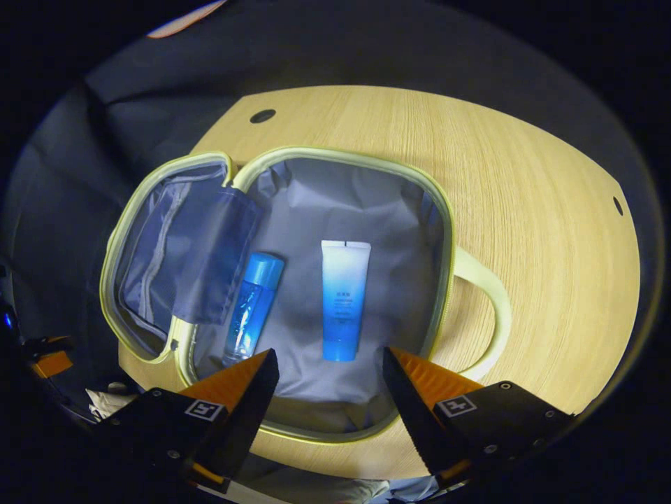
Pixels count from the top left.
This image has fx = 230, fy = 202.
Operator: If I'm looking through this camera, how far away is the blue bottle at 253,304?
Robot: Roughly 209 mm.
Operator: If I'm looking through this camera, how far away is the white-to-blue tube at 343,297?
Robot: Roughly 199 mm.
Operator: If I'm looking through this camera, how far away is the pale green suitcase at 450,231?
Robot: Roughly 159 mm.
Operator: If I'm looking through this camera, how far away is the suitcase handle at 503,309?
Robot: Roughly 130 mm.
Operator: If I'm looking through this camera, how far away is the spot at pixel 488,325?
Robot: Roughly 199 mm.
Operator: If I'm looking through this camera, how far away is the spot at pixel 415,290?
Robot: Roughly 193 mm.
